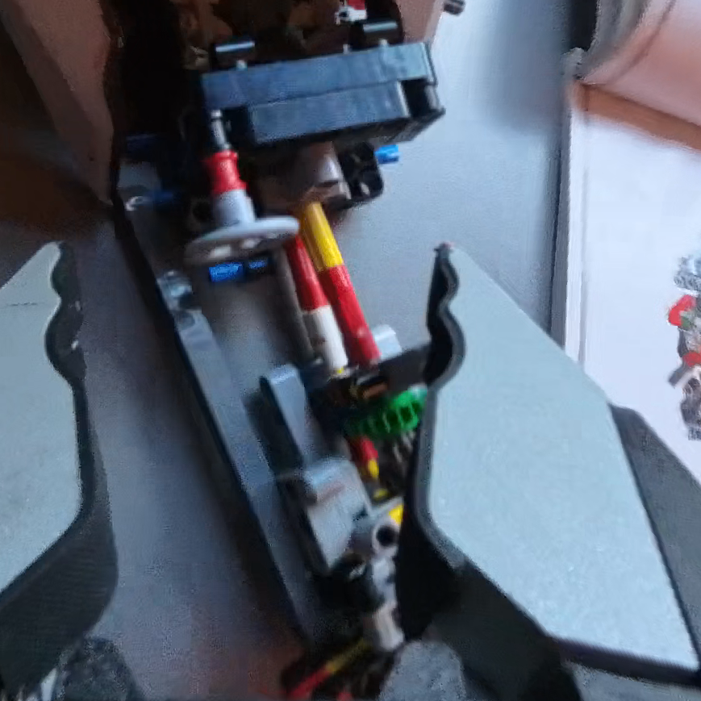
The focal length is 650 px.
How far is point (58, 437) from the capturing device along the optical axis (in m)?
0.080

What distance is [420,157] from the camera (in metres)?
0.200

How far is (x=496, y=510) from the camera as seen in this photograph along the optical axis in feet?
0.261

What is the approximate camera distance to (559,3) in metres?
0.231

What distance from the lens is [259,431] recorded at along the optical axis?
16.5 centimetres

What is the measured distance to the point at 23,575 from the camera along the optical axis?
6.4 cm
